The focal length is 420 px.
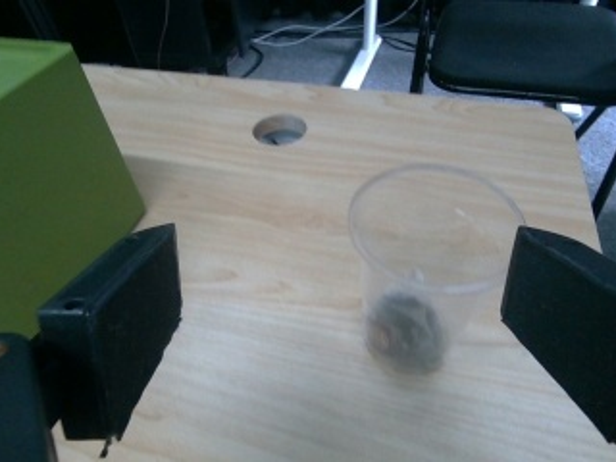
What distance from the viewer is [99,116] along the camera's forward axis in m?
0.253

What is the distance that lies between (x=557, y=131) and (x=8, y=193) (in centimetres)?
39.9

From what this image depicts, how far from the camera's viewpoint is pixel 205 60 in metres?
1.619

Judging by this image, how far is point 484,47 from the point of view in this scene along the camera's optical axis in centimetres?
84.0

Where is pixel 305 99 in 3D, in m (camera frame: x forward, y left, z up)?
(0.418, 0.003, 0.132)

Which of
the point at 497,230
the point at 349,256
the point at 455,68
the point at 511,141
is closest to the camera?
the point at 497,230

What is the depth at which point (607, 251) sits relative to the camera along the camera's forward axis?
3.357 ft

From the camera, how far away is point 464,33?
2.899 feet

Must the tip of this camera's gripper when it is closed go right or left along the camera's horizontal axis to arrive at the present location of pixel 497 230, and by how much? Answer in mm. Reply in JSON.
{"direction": "right", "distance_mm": 77}

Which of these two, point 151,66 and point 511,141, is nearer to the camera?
point 511,141

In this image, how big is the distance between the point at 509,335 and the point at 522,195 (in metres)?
0.122

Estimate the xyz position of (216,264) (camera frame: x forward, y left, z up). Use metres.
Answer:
(0.280, 0.061, -0.023)

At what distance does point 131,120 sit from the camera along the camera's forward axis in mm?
411

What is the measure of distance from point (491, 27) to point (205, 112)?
758mm

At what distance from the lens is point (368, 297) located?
0.188 meters

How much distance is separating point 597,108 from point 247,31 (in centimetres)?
126.2

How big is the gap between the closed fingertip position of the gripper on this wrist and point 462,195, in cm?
10.6

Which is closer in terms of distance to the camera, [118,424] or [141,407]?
[118,424]

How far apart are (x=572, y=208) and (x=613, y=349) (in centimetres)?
27.1

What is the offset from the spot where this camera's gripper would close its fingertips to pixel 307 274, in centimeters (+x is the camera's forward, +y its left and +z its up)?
(15.8, 0.7, -2.2)

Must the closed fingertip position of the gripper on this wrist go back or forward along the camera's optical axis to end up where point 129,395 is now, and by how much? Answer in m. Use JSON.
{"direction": "back", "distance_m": 0.041}

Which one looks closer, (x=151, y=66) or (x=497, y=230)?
(x=497, y=230)

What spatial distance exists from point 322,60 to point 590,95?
1.227 m

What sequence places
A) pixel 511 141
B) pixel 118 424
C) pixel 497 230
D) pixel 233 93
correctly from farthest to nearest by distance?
pixel 233 93 → pixel 511 141 → pixel 497 230 → pixel 118 424

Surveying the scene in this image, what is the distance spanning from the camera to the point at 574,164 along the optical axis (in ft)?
1.086

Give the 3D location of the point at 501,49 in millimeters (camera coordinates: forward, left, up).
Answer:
(827, -381, 359)

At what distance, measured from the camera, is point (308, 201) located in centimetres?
31.7
